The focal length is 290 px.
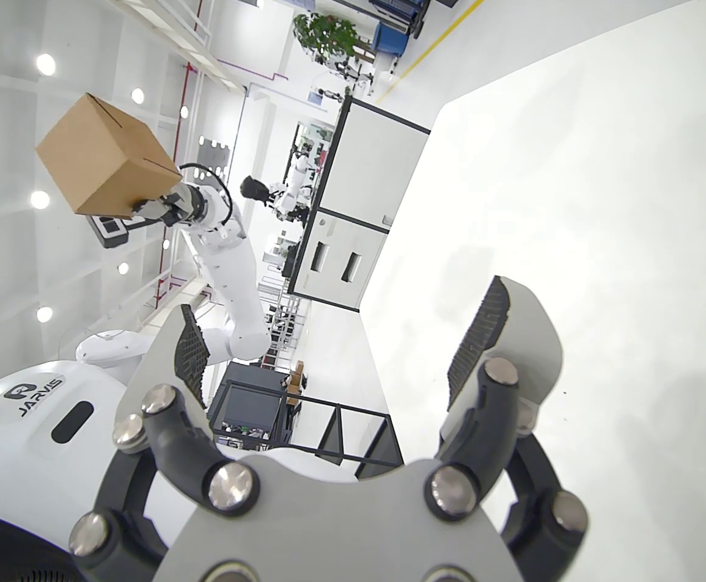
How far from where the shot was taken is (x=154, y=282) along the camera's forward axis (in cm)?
583.9

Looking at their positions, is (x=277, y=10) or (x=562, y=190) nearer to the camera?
(x=562, y=190)

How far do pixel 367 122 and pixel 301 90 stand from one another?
5.712 meters

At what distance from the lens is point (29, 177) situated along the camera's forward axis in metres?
3.299

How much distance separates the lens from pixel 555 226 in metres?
0.301

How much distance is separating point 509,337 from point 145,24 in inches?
263.43

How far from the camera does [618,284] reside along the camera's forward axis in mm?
222

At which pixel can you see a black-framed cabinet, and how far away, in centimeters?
(342, 220), 105.8 centimeters

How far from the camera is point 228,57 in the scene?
5302 millimetres

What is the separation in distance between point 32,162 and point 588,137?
5.389 metres

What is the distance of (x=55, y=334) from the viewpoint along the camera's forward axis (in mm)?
4189

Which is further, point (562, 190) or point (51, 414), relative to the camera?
point (51, 414)

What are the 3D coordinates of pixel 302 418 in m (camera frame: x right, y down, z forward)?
(-0.815, 1.961, 4.451)

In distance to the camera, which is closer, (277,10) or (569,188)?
(569,188)

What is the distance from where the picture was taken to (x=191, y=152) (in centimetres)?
584.9

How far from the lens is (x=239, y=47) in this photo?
5219mm

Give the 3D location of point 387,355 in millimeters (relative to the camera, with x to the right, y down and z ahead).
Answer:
(64, 135, 610)

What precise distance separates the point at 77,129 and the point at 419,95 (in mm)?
3612
